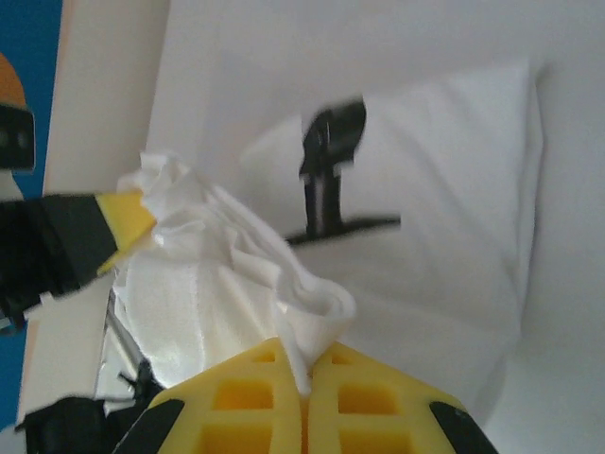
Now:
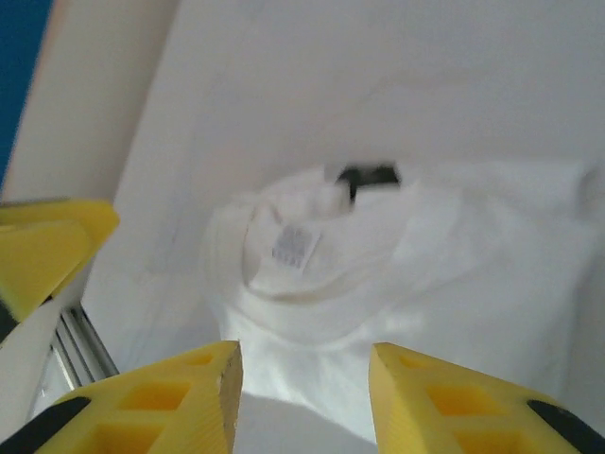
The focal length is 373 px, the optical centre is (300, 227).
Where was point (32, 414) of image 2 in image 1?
[97, 388]
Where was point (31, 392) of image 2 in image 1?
[94, 367]
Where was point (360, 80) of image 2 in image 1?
[328, 20]
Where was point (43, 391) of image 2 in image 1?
[104, 364]
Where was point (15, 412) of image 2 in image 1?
[84, 385]
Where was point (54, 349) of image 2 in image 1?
[107, 326]
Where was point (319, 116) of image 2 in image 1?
[296, 64]
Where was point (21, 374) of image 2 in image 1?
[83, 351]
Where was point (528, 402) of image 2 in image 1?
on the gripper
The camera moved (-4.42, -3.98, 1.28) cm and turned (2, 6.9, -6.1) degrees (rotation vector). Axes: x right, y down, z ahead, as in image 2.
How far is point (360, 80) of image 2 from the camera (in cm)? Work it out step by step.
Match in image 1: (328, 20)
Lens distortion: small
Without the rotation = (328, 20) rotated by (-2, -6.9, 6.1) degrees = (304, 39)
Shift in x = 304 - 360 = -56 px
Pixels from centre = 304 - 300 = 4 px
Depth = (focal length * move right - pixels from centre * move ahead) / shift = (373 * (-4.42) - 4 * 1.28) / (-56) = (-1648.66 - 5.12) / (-56) = -1653.78 / (-56) = 29.5 cm
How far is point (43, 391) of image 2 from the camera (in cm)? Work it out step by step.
Match in image 1: (104, 364)
Lens distortion: small
Without the rotation = (104, 364) rotated by (-2, -6.9, 6.1) degrees = (23, 364)
Shift in y = 364 - 391 = -27 px
Pixels from centre = 364 - 227 = 137 px
Depth = (focal length * move down - pixels from centre * move ahead) / shift = (373 * (-3.98) - 137 * 1.28) / (-27) = (-1484.54 - 175.36) / (-27) = -1659.9 / (-27) = 61.5 cm
